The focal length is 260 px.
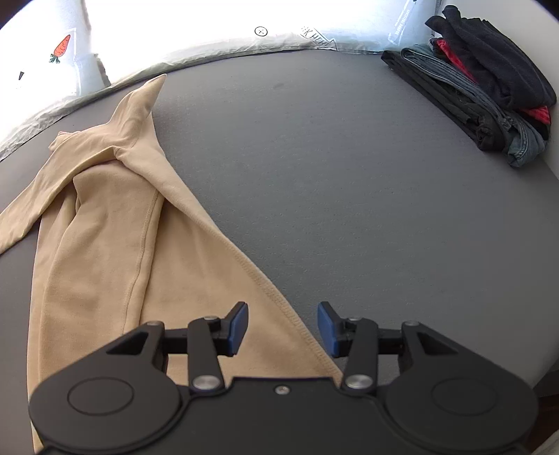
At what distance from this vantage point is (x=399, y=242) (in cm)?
22.9

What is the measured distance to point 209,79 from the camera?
395mm

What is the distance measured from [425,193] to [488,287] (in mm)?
128

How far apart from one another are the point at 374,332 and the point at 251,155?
0.25 meters

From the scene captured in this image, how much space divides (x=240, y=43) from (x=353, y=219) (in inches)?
19.53

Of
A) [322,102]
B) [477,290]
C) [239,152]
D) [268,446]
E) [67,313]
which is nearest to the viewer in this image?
[268,446]

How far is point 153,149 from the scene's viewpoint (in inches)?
9.38

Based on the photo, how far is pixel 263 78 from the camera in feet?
1.29

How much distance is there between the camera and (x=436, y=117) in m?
0.36

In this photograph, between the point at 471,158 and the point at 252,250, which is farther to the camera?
the point at 471,158

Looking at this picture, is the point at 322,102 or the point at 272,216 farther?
the point at 322,102

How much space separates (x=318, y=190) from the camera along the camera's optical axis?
0.26 meters

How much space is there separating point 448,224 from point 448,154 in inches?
5.47

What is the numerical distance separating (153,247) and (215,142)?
15.7 centimetres

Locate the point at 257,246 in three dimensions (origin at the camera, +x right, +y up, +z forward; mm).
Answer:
(-24, -3, 223)

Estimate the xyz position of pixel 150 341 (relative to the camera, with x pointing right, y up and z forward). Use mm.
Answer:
(-43, -32, 72)

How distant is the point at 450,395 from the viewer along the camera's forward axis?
0.04 meters

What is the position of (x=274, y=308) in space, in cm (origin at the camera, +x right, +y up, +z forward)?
(-0.6, -4.0, 15.5)

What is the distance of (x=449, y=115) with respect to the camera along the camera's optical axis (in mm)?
364

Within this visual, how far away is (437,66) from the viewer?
35.0cm

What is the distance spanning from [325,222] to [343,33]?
565 mm

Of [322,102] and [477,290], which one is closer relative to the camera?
[477,290]

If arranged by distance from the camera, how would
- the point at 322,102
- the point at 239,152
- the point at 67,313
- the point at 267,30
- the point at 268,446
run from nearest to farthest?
the point at 268,446, the point at 67,313, the point at 239,152, the point at 322,102, the point at 267,30
